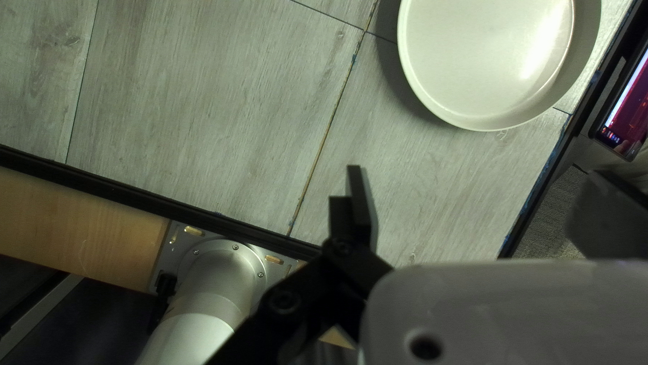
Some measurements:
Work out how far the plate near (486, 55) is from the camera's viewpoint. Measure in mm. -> Looks like 465 mm.
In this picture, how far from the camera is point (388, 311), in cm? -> Somewhere near 7 cm.
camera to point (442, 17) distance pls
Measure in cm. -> Close to 45 cm.
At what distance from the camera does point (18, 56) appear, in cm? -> Point (18, 56) sits about 44 cm away.
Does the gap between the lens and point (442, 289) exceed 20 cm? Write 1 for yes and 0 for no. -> 0
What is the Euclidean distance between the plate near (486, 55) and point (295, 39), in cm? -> Somewhere around 24 cm.
